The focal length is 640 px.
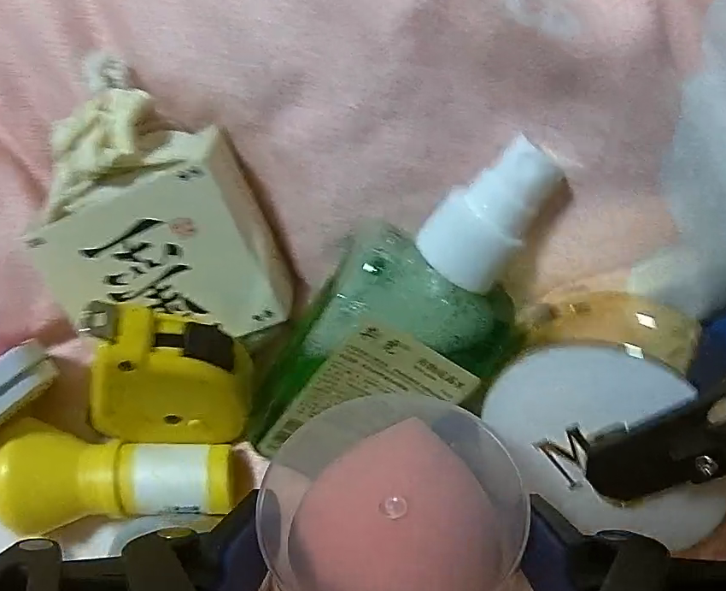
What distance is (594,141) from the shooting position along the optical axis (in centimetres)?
13.7

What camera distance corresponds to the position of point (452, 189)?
0.15 metres

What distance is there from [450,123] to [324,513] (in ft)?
0.31

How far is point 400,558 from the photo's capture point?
129 millimetres

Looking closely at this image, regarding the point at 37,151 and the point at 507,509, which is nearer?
the point at 507,509

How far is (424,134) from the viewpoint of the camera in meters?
0.15

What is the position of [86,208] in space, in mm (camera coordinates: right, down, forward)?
(-76, -25, 164)

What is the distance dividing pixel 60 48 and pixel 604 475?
0.664 ft

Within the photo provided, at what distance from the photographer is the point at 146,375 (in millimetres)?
169

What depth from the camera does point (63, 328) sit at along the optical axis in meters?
0.20

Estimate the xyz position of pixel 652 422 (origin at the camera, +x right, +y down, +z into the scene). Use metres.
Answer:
(0.063, 0.027, 0.127)

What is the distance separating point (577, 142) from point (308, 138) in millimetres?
70

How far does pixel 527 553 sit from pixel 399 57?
116 mm

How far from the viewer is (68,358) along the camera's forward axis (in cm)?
19.8

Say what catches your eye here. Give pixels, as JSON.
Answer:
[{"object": "clear sponge case", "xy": [393, 525]}]

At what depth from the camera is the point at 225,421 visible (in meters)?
0.18

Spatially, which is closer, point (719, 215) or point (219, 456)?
point (719, 215)

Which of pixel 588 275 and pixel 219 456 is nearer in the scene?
pixel 588 275
